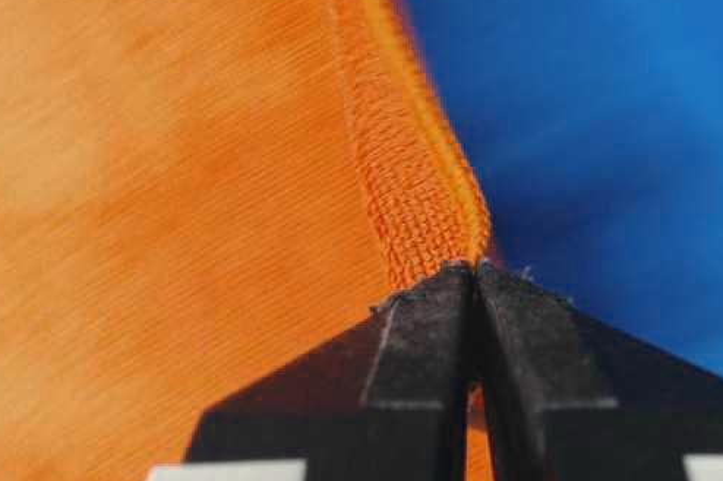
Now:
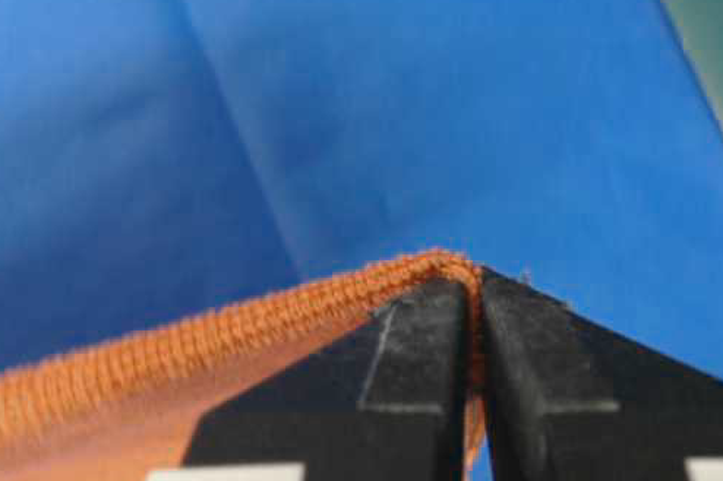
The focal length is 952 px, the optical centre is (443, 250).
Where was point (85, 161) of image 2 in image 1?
out of view
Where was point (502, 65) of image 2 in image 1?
out of view
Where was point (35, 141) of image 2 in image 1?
out of view
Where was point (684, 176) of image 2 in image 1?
out of view
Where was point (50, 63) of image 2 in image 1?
out of view
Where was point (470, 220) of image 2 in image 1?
out of view
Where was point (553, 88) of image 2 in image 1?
out of view
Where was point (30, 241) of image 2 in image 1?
out of view
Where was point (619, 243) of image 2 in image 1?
out of view
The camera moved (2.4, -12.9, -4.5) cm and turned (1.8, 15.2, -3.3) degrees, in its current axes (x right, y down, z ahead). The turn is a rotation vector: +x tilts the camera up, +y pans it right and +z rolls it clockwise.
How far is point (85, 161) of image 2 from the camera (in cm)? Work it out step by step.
In image 1: out of view, so can't triangulate
Depth ≈ 32.0 cm
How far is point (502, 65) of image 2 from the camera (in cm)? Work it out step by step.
In image 1: out of view, so can't triangulate
Depth ≈ 35.5 cm
